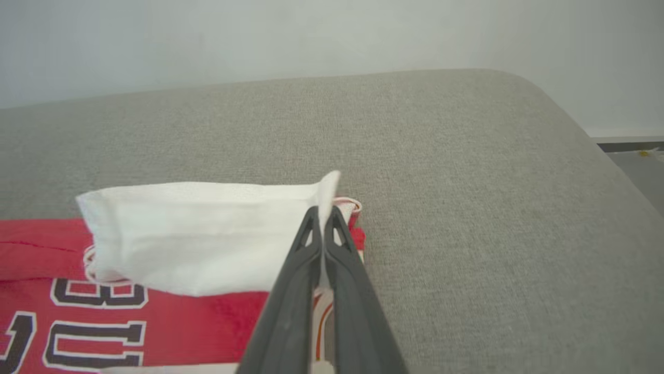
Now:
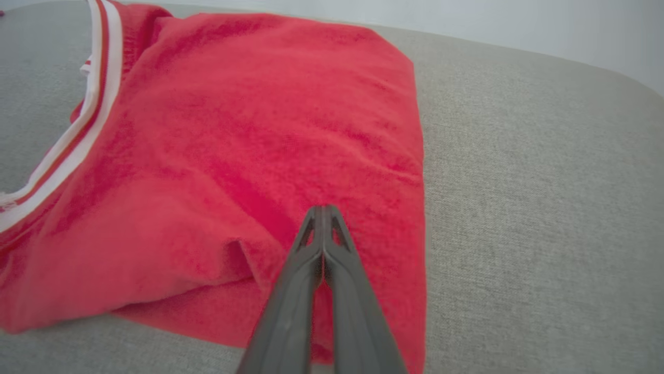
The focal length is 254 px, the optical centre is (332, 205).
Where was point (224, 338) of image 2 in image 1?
out of view
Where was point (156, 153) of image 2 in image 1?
out of view
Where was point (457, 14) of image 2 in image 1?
[330, 38]
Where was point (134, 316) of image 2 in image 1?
out of view
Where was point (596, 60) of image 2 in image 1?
[484, 50]
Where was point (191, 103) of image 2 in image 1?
out of view
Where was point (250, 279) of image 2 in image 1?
out of view
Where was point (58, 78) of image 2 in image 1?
out of view
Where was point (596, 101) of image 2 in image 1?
[443, 151]
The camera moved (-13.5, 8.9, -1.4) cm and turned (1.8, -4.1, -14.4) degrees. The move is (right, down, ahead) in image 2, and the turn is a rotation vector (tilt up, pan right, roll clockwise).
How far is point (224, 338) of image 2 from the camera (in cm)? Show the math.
In image 1: out of view, so can't triangulate
Estimated depth ≈ 11.0 cm
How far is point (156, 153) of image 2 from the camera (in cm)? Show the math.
In image 1: out of view, so can't triangulate
Estimated depth ≈ 13.1 cm
